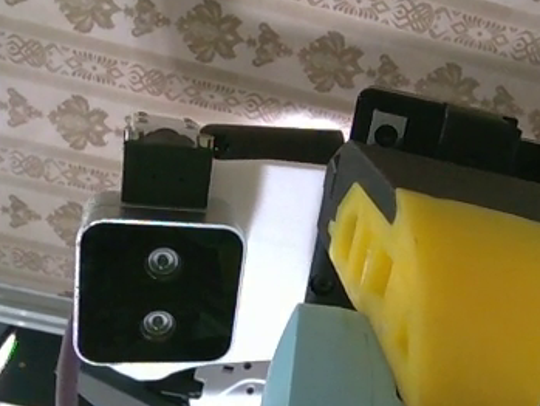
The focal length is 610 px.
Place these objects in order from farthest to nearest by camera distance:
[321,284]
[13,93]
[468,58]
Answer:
1. [13,93]
2. [468,58]
3. [321,284]

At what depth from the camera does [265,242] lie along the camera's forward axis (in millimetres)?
176

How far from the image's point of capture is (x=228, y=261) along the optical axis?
6.18 inches

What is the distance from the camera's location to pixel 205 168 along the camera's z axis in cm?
16.1

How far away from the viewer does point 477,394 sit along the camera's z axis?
0.259 feet

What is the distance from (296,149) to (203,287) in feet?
0.169

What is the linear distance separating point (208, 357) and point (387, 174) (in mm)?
82

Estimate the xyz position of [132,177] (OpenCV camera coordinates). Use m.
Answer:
(-0.035, -0.006, 0.159)

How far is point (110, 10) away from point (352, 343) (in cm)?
65.8

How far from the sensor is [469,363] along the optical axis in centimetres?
8.0

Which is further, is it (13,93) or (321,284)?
(13,93)

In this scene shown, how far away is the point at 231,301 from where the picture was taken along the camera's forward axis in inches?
6.30

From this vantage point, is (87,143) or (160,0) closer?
(160,0)

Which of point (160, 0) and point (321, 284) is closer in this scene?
point (321, 284)

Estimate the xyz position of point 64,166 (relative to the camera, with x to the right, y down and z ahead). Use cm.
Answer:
(-25.1, -4.4, 77.7)

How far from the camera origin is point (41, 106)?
0.745m

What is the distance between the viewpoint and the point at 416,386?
0.265 ft

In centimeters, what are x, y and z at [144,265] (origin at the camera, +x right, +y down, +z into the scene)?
(-3.1, 1.6, 15.4)

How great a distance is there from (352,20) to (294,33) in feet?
0.208

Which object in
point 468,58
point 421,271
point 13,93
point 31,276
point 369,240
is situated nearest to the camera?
point 421,271

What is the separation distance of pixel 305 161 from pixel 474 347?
0.340ft

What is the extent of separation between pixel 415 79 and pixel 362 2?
0.102m

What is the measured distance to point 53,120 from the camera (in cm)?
75.1
